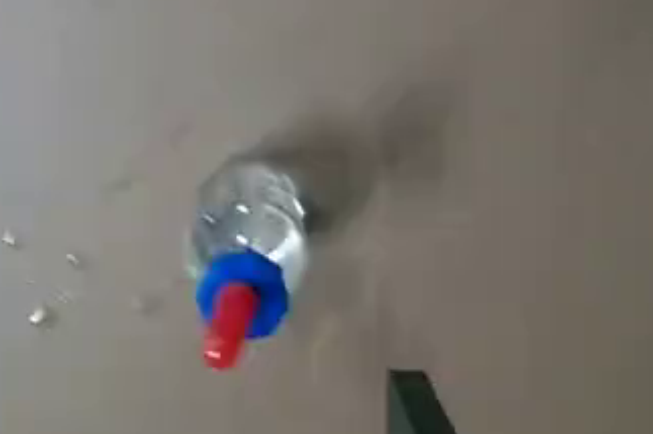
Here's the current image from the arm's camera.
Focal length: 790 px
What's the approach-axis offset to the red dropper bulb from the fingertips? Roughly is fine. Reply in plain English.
Estimated 134 mm.
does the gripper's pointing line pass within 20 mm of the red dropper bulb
No.
